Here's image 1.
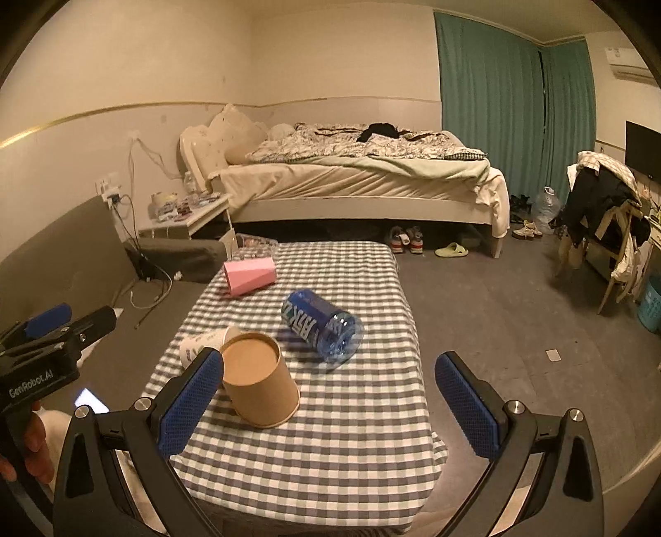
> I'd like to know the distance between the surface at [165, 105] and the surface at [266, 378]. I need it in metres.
1.773 meters
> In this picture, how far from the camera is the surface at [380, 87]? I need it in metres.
2.189 meters
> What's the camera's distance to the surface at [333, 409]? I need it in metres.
0.278 meters
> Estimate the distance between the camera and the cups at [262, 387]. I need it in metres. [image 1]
0.228 meters
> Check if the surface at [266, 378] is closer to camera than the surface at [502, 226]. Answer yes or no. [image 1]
yes
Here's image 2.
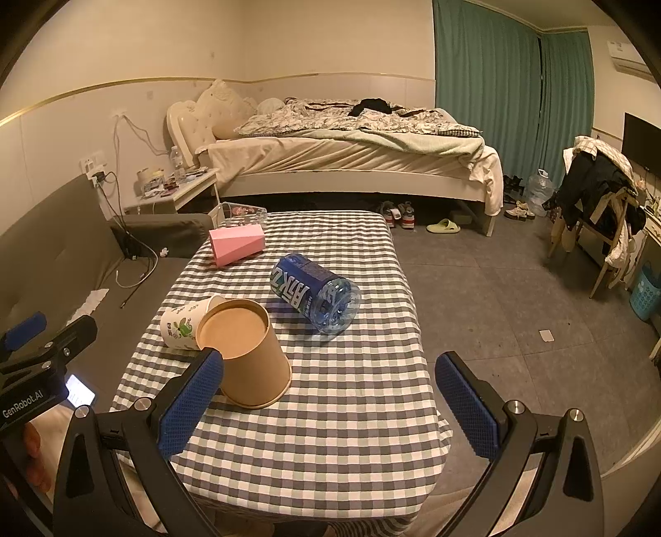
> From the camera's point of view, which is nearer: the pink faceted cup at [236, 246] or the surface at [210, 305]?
the surface at [210, 305]
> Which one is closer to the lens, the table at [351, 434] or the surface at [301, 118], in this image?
the table at [351, 434]
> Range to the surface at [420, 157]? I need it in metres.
1.287 meters
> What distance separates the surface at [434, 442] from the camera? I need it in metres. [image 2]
0.197 meters
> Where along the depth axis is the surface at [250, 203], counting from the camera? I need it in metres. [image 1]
1.534 meters
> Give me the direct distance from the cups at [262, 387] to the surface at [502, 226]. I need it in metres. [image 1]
1.682 meters
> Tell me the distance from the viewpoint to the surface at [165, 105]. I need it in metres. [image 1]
1.084 meters
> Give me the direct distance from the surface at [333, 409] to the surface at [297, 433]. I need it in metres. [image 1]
0.053 meters
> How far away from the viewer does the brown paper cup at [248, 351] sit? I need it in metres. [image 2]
0.199 meters
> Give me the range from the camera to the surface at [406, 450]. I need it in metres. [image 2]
0.195 meters
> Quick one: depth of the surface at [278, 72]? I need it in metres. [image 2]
2.100 meters
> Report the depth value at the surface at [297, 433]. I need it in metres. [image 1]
0.251 meters
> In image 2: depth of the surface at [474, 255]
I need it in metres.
1.348 meters
